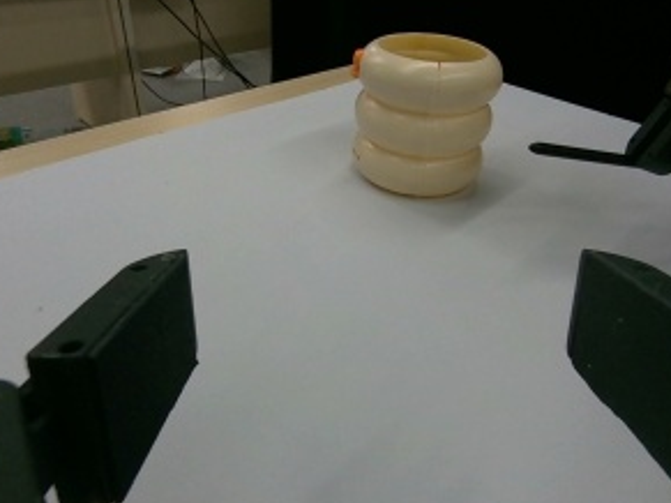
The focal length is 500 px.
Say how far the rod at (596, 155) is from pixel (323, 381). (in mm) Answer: About 227 mm
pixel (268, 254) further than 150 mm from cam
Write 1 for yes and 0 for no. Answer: 1
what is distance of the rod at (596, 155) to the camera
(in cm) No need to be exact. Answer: About 31 cm
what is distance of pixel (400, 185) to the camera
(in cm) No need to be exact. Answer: About 36 cm
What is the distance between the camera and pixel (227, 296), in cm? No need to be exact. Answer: About 27 cm
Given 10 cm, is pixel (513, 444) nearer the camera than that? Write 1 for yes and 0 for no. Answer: 0
